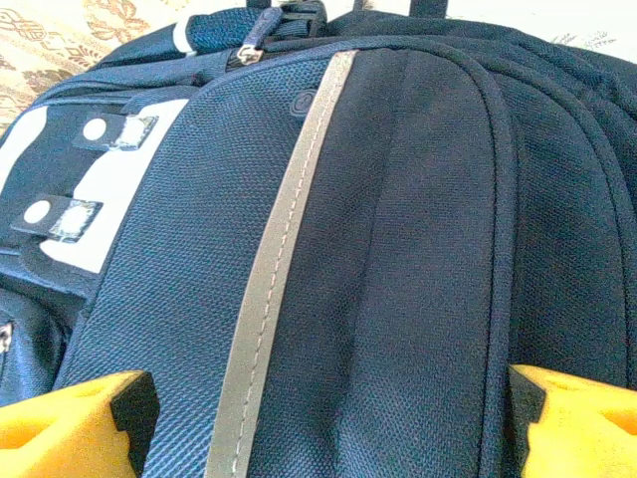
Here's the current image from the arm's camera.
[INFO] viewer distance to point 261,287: 0.100 m
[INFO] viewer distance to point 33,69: 0.464 m
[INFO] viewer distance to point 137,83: 0.251 m
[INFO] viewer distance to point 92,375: 0.147 m
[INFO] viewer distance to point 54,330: 0.174 m
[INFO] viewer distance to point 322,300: 0.101 m
